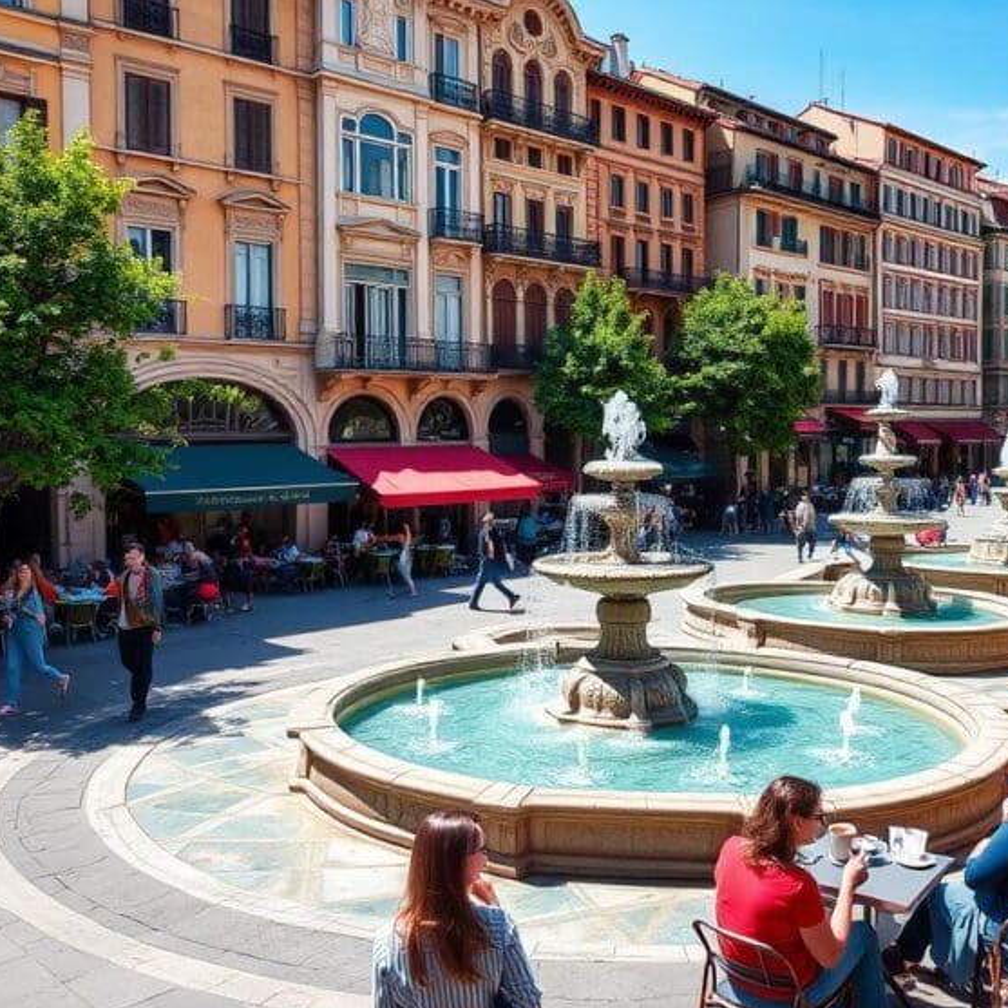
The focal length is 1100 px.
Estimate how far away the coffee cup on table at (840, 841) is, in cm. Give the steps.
Edges: (842, 822), (842, 865)
Actual span: about 21.9 cm
Span in pixels = 865 - 822 = 43 px
Distance = focal length * actual span / span in pixels = 1100 * 21.9 / 43 = 560.2 cm
